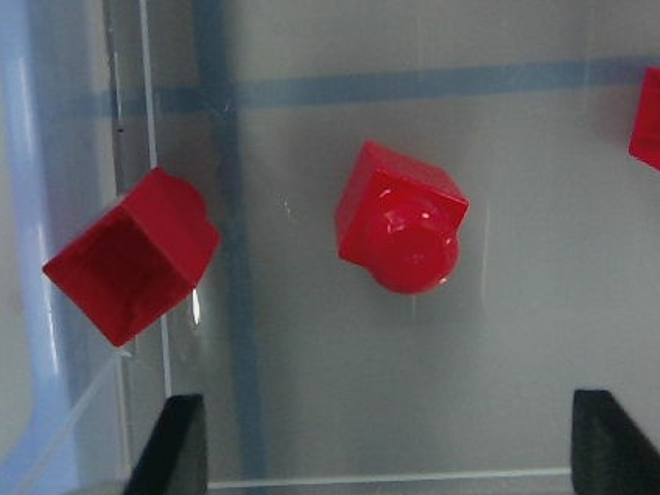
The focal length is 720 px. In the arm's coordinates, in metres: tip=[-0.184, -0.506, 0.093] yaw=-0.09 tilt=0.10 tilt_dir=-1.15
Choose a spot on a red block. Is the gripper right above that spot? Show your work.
Red block: at (140, 259)
Spot straight below the gripper: (352, 263)
Offset right in the picture ≈ -0.063 m
Offset up in the picture ≈ 0.022 m
Picture right, in the arm's axes = (cos(yaw), sin(yaw)) = (cos(-0.09), sin(-0.09)) = (0.996, -0.090)
Picture up, in the arm's axes = (-sin(yaw), cos(yaw)) = (0.090, 0.996)
Move = offset right · picture right + offset up · picture up = -0.063 · (0.996, -0.090) + 0.022 · (0.090, 0.996) = (-0.061, 0.028) m
New position = tip + move = (-0.184, -0.506) + (-0.061, 0.028) = (-0.245, -0.478) m
Distance to move = √((-0.061)² + 0.028²) = 0.067 m
Lined up (within 0.02 m)? 0.067 ≥ 0.02, so no
